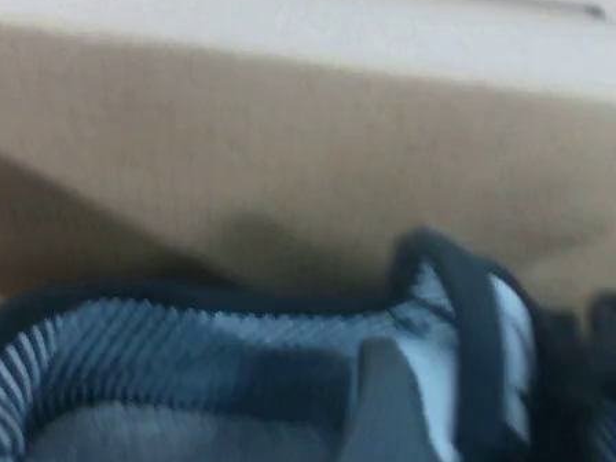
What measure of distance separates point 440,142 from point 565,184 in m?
0.030

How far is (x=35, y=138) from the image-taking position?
0.185m

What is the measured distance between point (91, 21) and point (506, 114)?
0.277 ft

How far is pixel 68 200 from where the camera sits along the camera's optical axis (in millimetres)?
204

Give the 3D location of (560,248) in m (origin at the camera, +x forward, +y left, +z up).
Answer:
(0.199, -0.059, -0.004)

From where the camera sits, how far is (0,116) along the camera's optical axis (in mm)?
180

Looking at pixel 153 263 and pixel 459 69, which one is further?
pixel 153 263

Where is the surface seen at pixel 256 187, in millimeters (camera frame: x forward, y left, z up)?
(192, 12, 10)

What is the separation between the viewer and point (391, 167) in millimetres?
182

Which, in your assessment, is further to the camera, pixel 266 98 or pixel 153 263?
pixel 153 263

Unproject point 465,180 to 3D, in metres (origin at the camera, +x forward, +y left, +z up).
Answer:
(0.184, -0.034, 0.011)

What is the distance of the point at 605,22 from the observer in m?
0.323

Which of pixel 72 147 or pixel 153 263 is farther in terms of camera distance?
pixel 153 263

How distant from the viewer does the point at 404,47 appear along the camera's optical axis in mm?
180

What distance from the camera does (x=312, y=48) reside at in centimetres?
16.6

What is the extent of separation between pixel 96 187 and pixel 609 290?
129 mm

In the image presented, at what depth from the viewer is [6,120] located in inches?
7.14

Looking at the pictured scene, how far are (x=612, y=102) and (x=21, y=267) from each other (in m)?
0.164

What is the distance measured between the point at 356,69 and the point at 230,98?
0.027 m

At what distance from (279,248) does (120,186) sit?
0.044m

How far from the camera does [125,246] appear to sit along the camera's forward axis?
0.727ft
